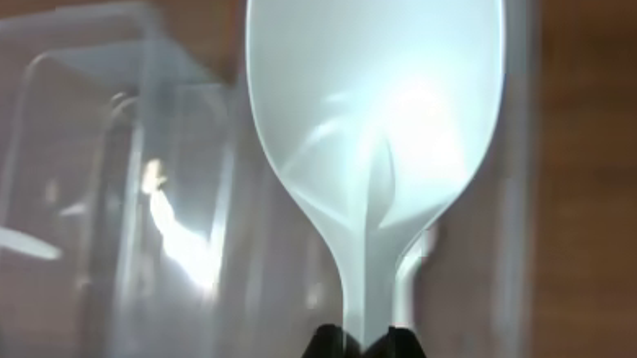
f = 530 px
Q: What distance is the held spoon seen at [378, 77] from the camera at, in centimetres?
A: 12.5 centimetres
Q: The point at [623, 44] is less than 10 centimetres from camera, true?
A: No
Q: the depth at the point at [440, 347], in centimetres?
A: 29.4 centimetres
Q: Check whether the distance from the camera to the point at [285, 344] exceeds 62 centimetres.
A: No
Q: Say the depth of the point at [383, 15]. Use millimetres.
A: 123 millimetres
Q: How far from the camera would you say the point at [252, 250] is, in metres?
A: 0.345 metres
